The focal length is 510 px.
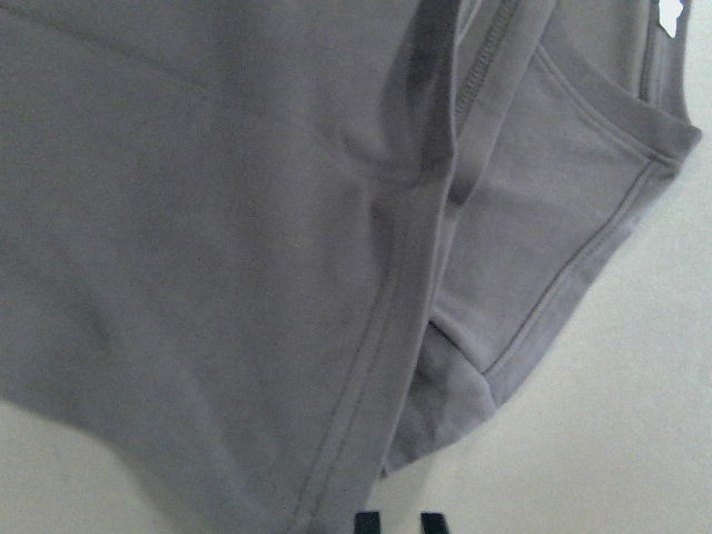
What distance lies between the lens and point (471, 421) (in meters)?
0.20

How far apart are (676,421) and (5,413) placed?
25.4 centimetres

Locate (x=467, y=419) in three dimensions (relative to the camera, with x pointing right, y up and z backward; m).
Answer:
(0.042, -0.059, -0.196)

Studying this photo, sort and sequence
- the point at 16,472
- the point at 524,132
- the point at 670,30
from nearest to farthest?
the point at 16,472, the point at 524,132, the point at 670,30

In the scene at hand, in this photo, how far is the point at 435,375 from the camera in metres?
0.19

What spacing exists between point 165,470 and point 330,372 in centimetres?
6.3

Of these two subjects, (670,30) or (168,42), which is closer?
(168,42)

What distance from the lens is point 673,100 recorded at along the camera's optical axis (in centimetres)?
23.6

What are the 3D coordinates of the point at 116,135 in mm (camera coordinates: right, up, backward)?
(-84, 45, -178)

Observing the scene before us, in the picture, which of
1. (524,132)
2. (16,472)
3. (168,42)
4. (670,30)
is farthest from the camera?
(670,30)

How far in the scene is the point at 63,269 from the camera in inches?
6.70

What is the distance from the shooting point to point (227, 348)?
0.592 feet

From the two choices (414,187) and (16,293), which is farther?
(414,187)

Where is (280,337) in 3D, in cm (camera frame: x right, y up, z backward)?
(-2.7, -2.6, -18.4)

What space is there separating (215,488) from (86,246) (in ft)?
0.30

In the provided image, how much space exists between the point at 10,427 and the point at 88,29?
5.39 inches

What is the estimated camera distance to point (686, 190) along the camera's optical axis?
0.763ft

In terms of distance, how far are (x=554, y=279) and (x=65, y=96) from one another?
196 mm

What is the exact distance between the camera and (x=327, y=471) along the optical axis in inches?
6.95

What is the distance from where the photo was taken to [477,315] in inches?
7.93

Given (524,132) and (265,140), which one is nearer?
(265,140)

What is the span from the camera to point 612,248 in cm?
21.9

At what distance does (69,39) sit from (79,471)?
146 mm
